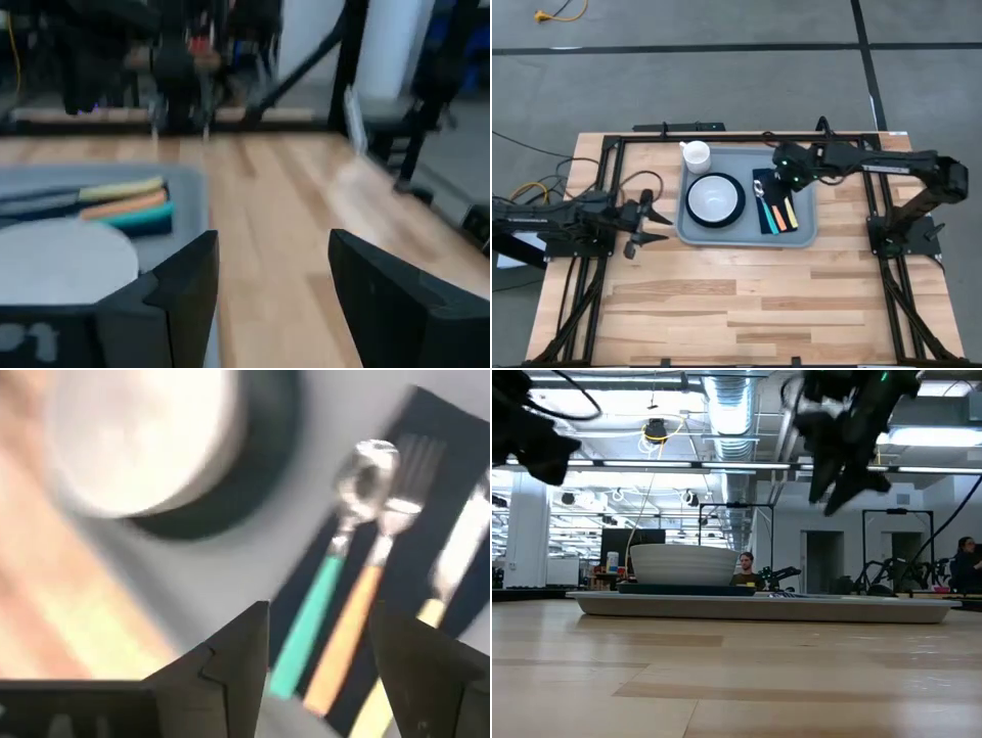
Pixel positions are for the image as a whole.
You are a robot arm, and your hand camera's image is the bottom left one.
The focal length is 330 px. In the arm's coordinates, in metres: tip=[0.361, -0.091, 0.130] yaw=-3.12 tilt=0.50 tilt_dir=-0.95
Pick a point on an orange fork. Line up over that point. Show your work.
Orange fork: at (374, 574)
Going straight down, the gripper lands at: (357, 592)
Error right in the image: about 0.011 m
Error up in the image: about 0.012 m
Image right, in the arm's axes = (cos(yaw), sin(yaw)) = (cos(-3.12), sin(-3.12)) = (-1.000, -0.022)
Image up, in the arm's axes = (-sin(yaw), cos(yaw)) = (0.022, -1.000)
Move = error right * image right + error up * image up = 0.011 * (-1.000, -0.022) + 0.012 * (0.022, -1.000) = (-0.011, -0.012) m
New position = tip + move = (0.361, -0.091) + (-0.011, -0.012) = (0.350, -0.103) m
Length of the move = sqrt((-0.011)^2 + (-0.012)^2) = 0.016 m
Lined up before the move (within 0.02 m)? 0.016 < 0.02, so yes
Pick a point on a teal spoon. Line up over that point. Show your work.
Teal spoon: at (333, 559)
Going straight down, the gripper lands at: (357, 592)
Error right in the image: about -0.018 m
Error up in the image: about 0.022 m
Image right, in the arm's axes = (cos(yaw), sin(yaw)) = (cos(-3.12), sin(-3.12)) = (-1.000, -0.022)
Image up, in the arm's axes = (-sin(yaw), cos(yaw)) = (0.022, -1.000)
Move = error right * image right + error up * image up = -0.018 * (-1.000, -0.022) + 0.022 * (0.022, -1.000) = (0.018, -0.022) m
New position = tip + move = (0.361, -0.091) + (0.018, -0.022) = (0.379, -0.113) m
Length of the move = sqrt(0.018^2 + (-0.022)^2) = 0.028 m
Lined up before the move (within 0.02 m)? 0.028 >= 0.02, so no
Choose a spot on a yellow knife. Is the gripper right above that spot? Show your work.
Yellow knife: at (450, 574)
Going straight down, the gripper lands at: (357, 592)
Error right in the image: about 0.058 m
Error up in the image: about 0.012 m
Image right, in the arm's axes = (cos(yaw), sin(yaw)) = (cos(-3.12), sin(-3.12)) = (-1.000, -0.022)
Image up, in the arm's axes = (-sin(yaw), cos(yaw)) = (0.022, -1.000)
Move = error right * image right + error up * image up = 0.058 * (-1.000, -0.022) + 0.012 * (0.022, -1.000) = (-0.058, -0.013) m
New position = tip + move = (0.361, -0.091) + (-0.058, -0.013) = (0.303, -0.104) m
Length of the move = sqrt((-0.058)^2 + (-0.013)^2) = 0.059 m
Lined up (within 0.02 m)? 0.059 >= 0.02, so no
